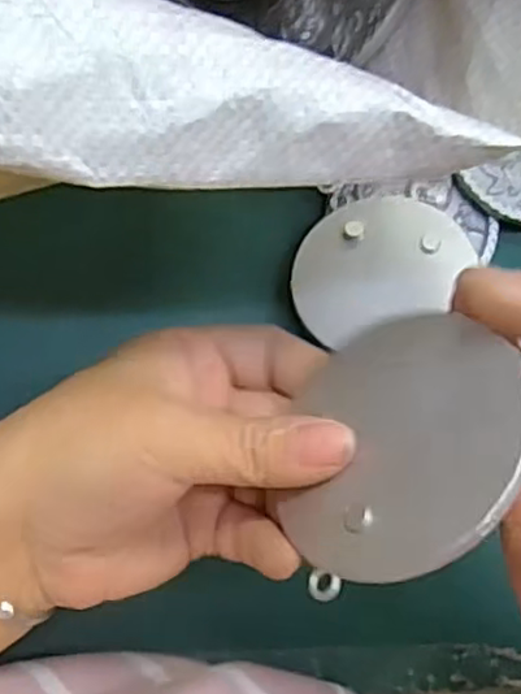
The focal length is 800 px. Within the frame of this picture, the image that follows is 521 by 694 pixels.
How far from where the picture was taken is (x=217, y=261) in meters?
0.349

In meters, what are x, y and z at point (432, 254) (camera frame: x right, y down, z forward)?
(0.069, -0.037, 0.341)

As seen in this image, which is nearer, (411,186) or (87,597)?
(87,597)

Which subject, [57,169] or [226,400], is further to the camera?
[226,400]

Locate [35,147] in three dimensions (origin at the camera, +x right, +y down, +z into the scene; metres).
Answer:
(-0.050, -0.043, 0.178)

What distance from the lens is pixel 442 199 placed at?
1.197 ft

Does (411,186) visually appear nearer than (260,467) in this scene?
No

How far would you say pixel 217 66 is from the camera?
7.29 inches

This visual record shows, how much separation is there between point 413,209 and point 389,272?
0.028m

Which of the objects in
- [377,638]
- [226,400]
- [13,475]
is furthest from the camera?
[377,638]

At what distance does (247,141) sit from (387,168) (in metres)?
0.038

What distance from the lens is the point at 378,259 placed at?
342mm

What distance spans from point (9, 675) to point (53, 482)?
0.288 ft

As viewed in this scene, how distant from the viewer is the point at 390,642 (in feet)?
1.089

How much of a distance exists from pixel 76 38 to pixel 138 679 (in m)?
0.212

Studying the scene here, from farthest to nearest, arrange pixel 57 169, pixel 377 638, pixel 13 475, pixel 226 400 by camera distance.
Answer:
1. pixel 377 638
2. pixel 226 400
3. pixel 13 475
4. pixel 57 169

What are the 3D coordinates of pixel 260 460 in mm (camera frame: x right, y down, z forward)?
(0, 32, 217)

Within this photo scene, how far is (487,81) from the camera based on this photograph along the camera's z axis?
9.27 inches

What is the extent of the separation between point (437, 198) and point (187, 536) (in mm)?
196

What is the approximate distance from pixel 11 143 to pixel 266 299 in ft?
0.606

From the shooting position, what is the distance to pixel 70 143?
0.180 m

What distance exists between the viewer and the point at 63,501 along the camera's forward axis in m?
0.207

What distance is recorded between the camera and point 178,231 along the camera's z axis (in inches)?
13.61
